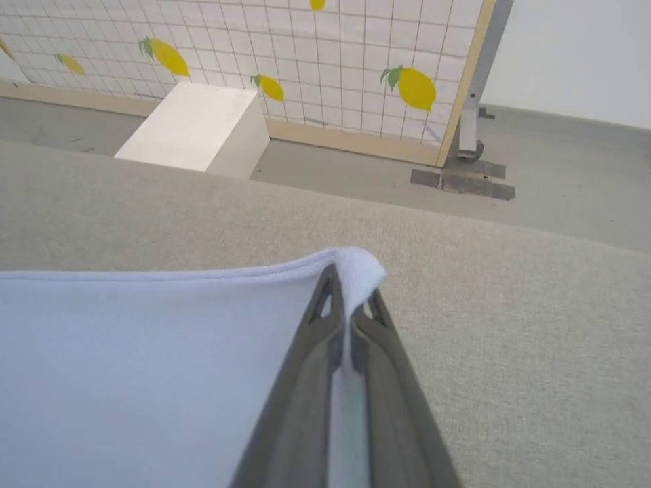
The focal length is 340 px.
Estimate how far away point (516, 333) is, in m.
0.26
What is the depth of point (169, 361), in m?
0.20
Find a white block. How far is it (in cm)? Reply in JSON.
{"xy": [192, 128], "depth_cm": 74.6}
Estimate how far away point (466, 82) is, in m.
0.65
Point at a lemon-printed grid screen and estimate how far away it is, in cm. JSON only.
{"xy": [341, 55], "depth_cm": 67.3}
